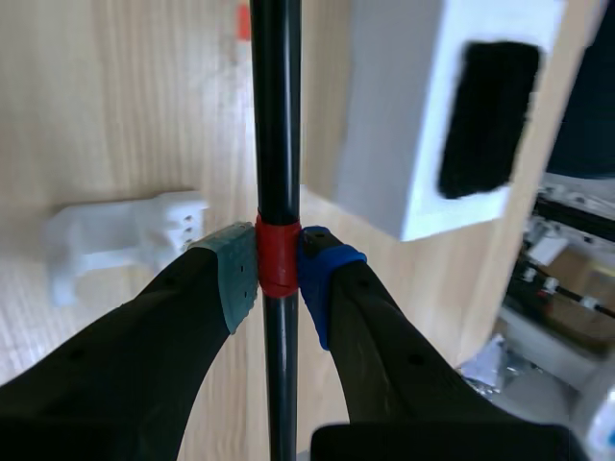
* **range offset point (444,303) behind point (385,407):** 40.7 centimeters
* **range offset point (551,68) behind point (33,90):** 21.2 centimeters
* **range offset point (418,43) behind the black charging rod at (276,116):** 12.2 centimeters
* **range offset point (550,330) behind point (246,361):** 172.6 centimeters
